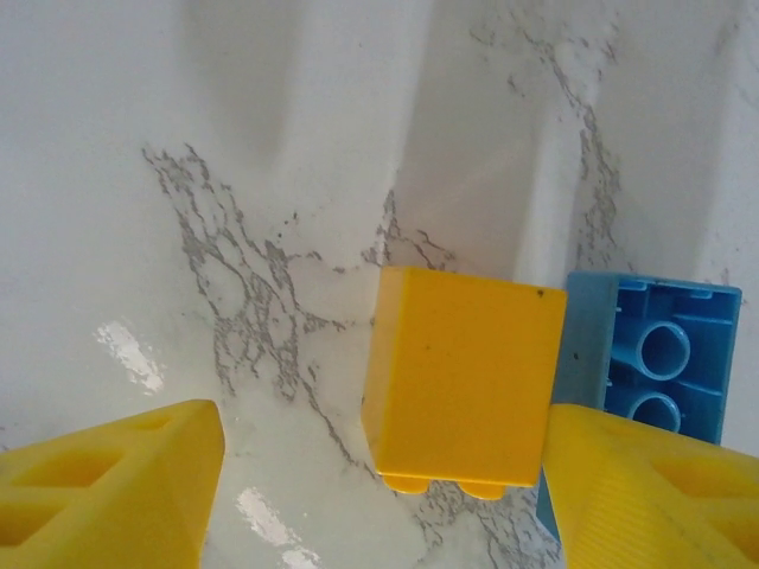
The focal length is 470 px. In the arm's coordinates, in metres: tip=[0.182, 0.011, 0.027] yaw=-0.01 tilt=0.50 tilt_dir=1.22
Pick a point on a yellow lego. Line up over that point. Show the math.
Yellow lego: at (463, 372)
Where the gripper would land: (382, 427)
Gap right in the image ≈ 0.013 m
Gap up in the image ≈ 0.013 m
Image right, in the arm's axes = (cos(yaw), sin(yaw)) = (cos(-0.01), sin(-0.01)) = (1.000, -0.010)
Image up, in the arm's axes = (-sin(yaw), cos(yaw)) = (0.010, 1.000)
Move = gap right * image right + gap up * image up = 0.013 * (1.000, -0.010) + 0.013 * (0.010, 1.000) = (0.013, 0.013) m
New position = tip + move = (0.182, 0.011) + (0.013, 0.013) = (0.195, 0.024) m
Length of the move = sqrt(0.013^2 + 0.013^2) = 0.018 m
Already lined up (within 0.02 m)? 0.018 < 0.02, so yes
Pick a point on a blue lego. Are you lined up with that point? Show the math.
Blue lego: at (646, 356)
Where the gripper would land: (382, 427)
Gap right in the image ≈ 0.062 m
Gap up in the image ≈ 0.013 m
Image right, in the arm's axes = (cos(yaw), sin(yaw)) = (cos(-0.01), sin(-0.01)) = (1.000, -0.010)
Image up, in the arm's axes = (-sin(yaw), cos(yaw)) = (0.010, 1.000)
Move = gap right * image right + gap up * image up = 0.062 * (1.000, -0.010) + 0.013 * (0.010, 1.000) = (0.062, 0.012) m
New position = tip + move = (0.182, 0.011) + (0.062, 0.012) = (0.244, 0.023) m
Length of the move = sqrt(0.062^2 + 0.012^2) = 0.063 m
Lined up (within 0.02 m)? 0.063 >= 0.02, so no
